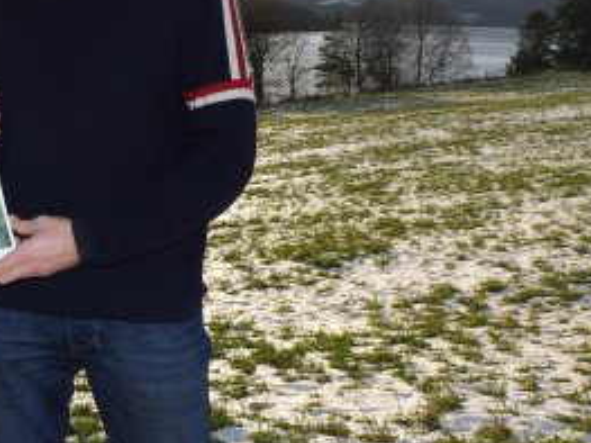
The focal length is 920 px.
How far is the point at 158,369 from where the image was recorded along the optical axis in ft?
10.5

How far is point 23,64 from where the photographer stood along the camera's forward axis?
3.13m

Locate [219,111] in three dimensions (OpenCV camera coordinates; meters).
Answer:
(-0.26, -0.37, 3.13)

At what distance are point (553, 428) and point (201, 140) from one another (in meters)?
5.72

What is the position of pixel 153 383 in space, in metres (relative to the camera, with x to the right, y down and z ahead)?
(-0.48, 0.55, 3.18)

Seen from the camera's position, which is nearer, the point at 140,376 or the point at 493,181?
the point at 140,376

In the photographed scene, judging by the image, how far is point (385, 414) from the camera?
8366mm

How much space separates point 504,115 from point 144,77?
3844cm

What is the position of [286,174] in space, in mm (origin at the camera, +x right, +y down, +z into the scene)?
(-324, -1397, 27535)

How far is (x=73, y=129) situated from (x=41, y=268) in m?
0.49

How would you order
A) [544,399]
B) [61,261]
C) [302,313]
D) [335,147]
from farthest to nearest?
[335,147], [302,313], [544,399], [61,261]

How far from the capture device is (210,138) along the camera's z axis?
3112 millimetres

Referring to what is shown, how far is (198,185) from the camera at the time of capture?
306cm

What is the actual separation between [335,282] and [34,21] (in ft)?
37.0

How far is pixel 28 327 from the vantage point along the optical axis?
10.6ft

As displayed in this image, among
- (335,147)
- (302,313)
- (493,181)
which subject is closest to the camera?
(302,313)

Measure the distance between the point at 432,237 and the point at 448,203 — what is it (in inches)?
144

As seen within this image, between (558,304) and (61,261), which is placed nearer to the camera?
(61,261)

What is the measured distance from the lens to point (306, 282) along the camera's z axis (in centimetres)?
1420

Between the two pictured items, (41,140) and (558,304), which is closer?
(41,140)

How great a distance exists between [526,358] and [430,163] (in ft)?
58.3

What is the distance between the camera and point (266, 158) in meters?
31.8

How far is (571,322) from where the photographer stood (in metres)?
11.9
